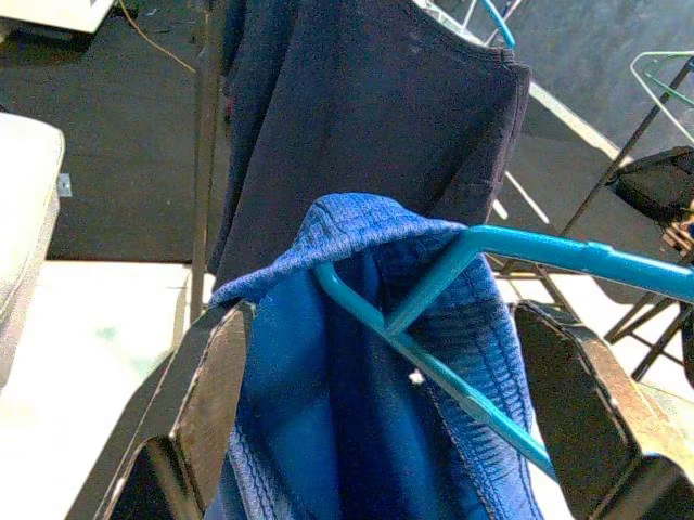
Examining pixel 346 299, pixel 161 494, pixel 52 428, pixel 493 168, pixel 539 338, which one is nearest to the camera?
pixel 161 494

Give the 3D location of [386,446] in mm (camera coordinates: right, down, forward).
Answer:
(12, 67, 154)

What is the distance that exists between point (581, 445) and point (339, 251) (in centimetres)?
6.5

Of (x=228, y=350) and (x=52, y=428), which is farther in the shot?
(x=52, y=428)

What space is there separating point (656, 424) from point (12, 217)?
0.837m

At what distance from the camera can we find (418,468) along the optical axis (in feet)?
0.503

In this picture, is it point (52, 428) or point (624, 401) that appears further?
point (52, 428)

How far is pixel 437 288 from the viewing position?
0.385 feet

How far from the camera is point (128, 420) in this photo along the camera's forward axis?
7.3cm

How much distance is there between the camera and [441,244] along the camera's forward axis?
114 mm

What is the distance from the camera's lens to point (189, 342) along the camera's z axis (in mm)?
83

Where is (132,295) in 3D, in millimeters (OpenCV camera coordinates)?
(-500, 88, 1002)

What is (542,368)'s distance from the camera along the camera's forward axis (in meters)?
0.093

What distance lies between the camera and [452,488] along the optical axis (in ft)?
0.508

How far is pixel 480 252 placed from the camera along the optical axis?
0.112m

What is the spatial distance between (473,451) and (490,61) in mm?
383

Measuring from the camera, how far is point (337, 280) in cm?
14.6

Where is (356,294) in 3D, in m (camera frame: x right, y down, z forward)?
(0.002, 0.012, 0.146)

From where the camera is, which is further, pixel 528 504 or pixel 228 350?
pixel 528 504

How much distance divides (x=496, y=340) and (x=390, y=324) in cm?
3.1

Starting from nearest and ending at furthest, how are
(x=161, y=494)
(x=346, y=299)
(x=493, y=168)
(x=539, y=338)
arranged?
(x=161, y=494), (x=539, y=338), (x=346, y=299), (x=493, y=168)
